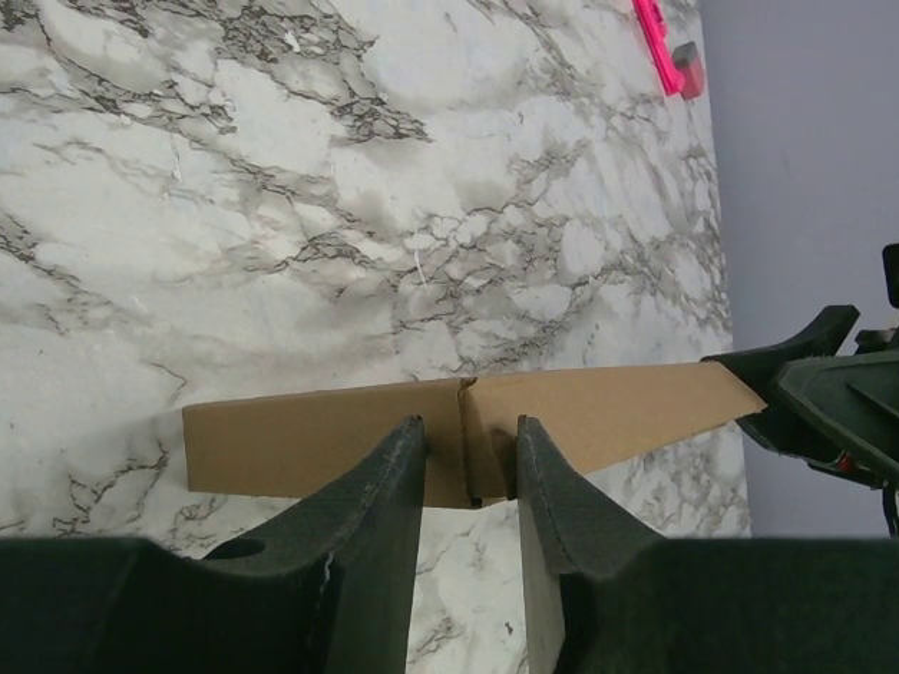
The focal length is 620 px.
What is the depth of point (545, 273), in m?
0.432
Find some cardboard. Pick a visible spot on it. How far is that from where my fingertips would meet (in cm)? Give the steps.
Where the fingertips would meet: pixel (467, 430), depth ≈ 14.9 cm
Cardboard: pixel (274, 445), depth ≈ 18.7 cm
Forward = object depth - fingertip depth = 18.7 - 14.9 = 3.8 cm
Right of the fingertips ≈ -6.0 cm
Down from the fingertips ≈ 0.9 cm
Distance = √(forward² + right² + down²) = √(3.8² + (-6.0)² + 0.9²) = 7.2 cm
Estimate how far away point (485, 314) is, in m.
0.372
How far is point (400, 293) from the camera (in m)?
0.316
